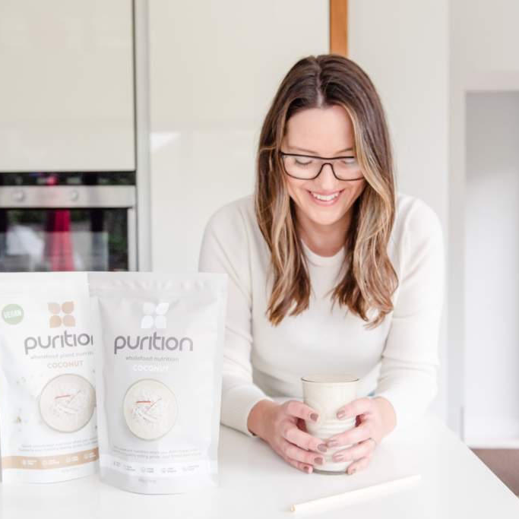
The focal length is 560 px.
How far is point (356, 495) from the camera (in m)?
0.600
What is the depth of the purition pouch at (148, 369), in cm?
60.7
